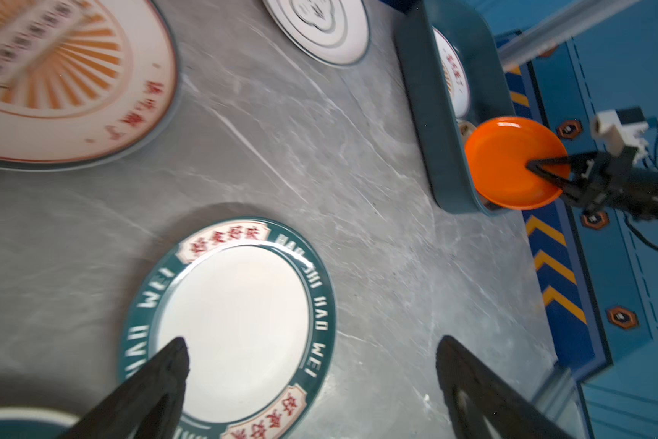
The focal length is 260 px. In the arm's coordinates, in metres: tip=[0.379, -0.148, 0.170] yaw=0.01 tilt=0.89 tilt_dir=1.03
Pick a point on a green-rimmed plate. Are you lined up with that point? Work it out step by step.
Green-rimmed plate: pixel (237, 291)
Spot straight below the gripper: (217, 309)
Offset right in the picture: about 0.016 m
Offset up in the picture: about 0.013 m
Picture right, in the arm's axes = (cos(yaw), sin(yaw)) = (cos(0.01), sin(0.01)) = (1.000, 0.010)
Picture up, in the arm's axes = (-sin(yaw), cos(yaw)) = (-0.010, 1.000)
Move = offset right * picture right + offset up * picture up = 0.016 * (1.000, 0.010) + 0.013 * (-0.010, 1.000) = (0.016, 0.013) m
Target = tip + move = (0.379, -0.148) + (0.016, 0.013) = (0.395, -0.135) m
Distance to move = sqrt(0.016^2 + 0.013^2) = 0.021 m
Lined up (within 0.02 m)? 0.021 >= 0.02, so no
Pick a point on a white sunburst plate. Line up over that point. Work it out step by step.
White sunburst plate: pixel (87, 105)
Spot straight below the gripper: (217, 309)
Offset right in the picture: about -0.109 m
Offset up in the picture: about 0.143 m
Picture right, in the arm's axes = (cos(yaw), sin(yaw)) = (cos(0.01), sin(0.01)) = (1.000, 0.010)
Picture up, in the arm's axes = (-sin(yaw), cos(yaw)) = (-0.010, 1.000)
Move = offset right * picture right + offset up * picture up = -0.109 * (1.000, 0.010) + 0.143 * (-0.010, 1.000) = (-0.110, 0.142) m
Target = tip + move = (0.379, -0.148) + (-0.110, 0.142) = (0.269, -0.006) m
Distance to move = sqrt((-0.110)^2 + 0.142^2) = 0.180 m
Lined up to begin with (within 0.02 m)? 0.180 >= 0.02, so no
